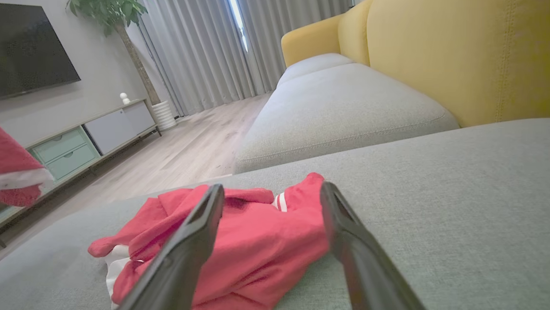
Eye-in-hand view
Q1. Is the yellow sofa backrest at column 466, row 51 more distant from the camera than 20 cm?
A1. Yes

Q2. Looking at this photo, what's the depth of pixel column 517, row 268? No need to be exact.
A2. 16 cm

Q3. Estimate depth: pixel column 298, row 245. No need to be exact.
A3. 18 cm

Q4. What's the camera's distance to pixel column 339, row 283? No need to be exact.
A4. 18 cm

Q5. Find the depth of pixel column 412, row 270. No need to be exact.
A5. 18 cm

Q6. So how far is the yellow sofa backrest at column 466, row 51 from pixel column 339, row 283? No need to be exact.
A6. 57 cm

